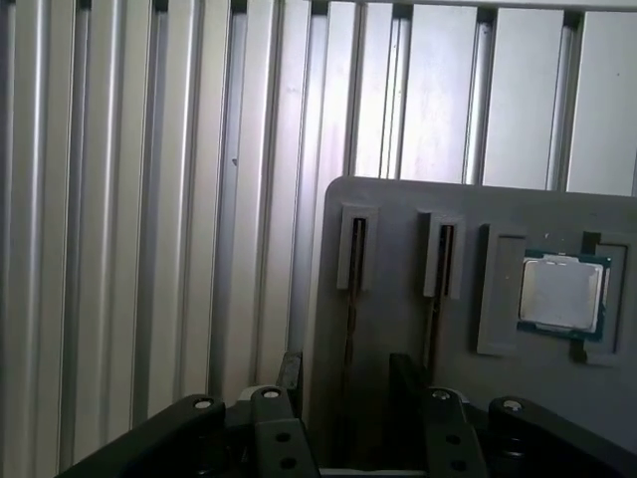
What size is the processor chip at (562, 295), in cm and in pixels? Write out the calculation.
True span: about 3.6 cm
Opposite edges: (559, 335), (567, 255)
Span in pixels = sqrt((567 - 559)^2 + (335 - 255)^2) = 80 px
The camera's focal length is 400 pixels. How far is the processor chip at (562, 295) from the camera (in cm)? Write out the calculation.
Distance = focal length * true span / span in pixels = 400 * 3.6 / 80 = 18.0 cm
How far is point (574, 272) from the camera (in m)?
0.167
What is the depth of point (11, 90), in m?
0.201
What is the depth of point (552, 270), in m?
0.169
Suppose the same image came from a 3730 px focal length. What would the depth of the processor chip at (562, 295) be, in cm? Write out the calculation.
Distance = focal length * true span / span in pixels = 3730 * 3.6 / 80 = 167.8 cm
